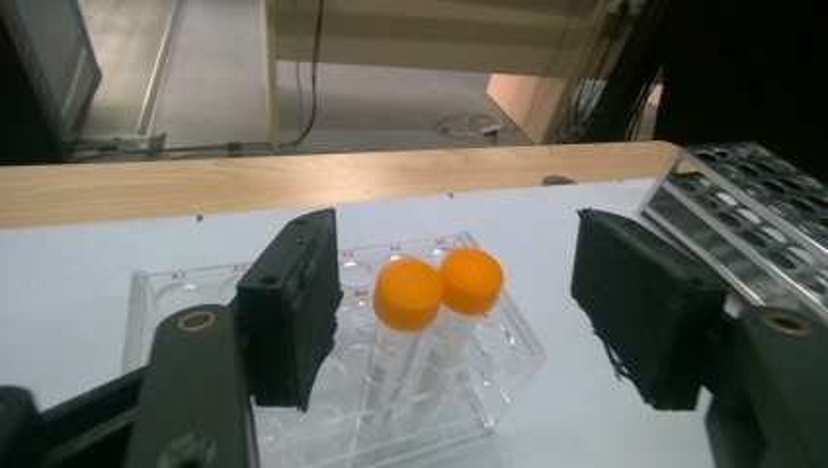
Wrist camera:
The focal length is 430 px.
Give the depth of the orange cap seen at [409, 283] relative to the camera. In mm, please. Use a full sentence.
The camera sees the orange cap seen at [409, 283] at a depth of 127 mm.
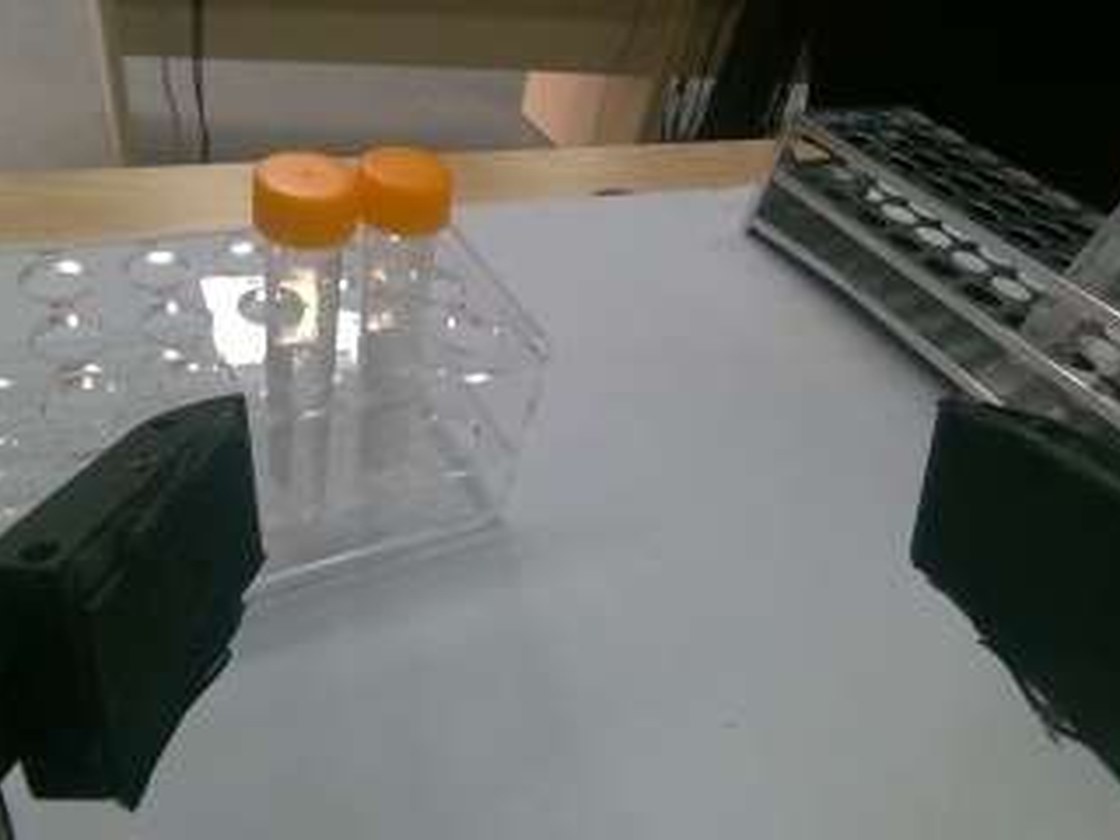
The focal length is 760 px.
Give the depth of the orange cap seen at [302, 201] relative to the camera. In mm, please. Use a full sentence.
The camera sees the orange cap seen at [302, 201] at a depth of 146 mm.
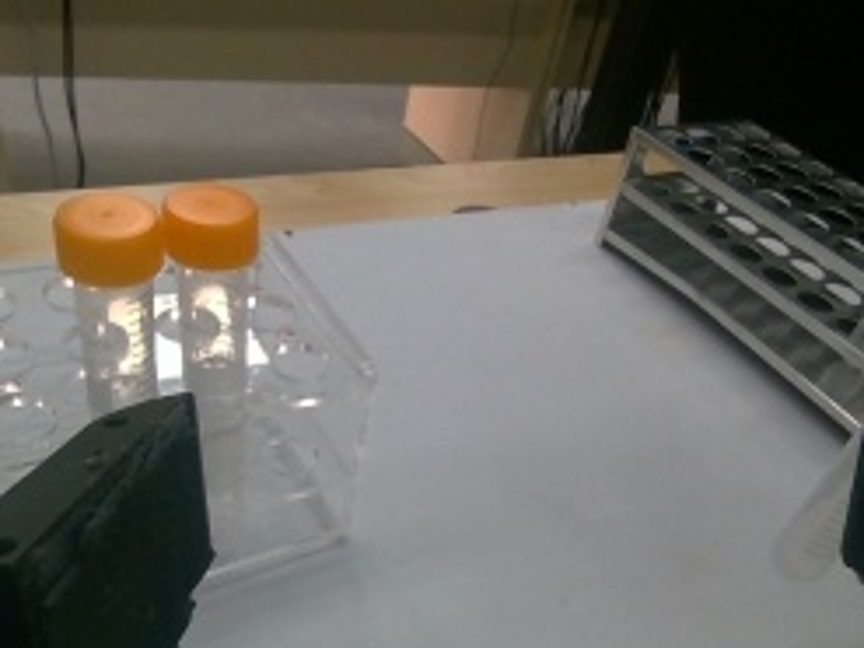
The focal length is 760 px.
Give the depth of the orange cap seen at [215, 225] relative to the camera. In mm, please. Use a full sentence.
The camera sees the orange cap seen at [215, 225] at a depth of 162 mm.
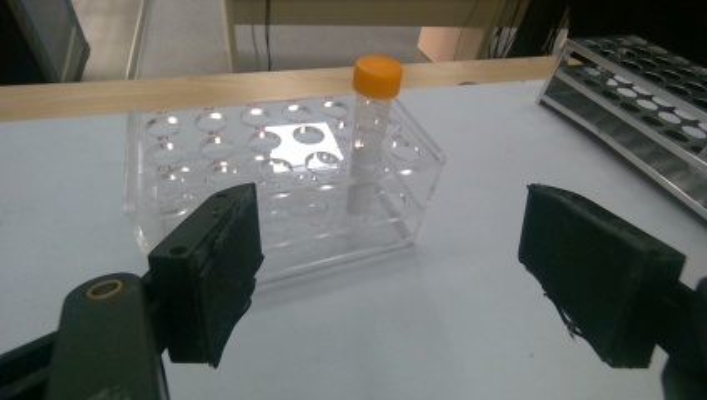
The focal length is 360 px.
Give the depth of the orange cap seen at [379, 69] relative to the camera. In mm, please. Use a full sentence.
The camera sees the orange cap seen at [379, 69] at a depth of 153 mm.
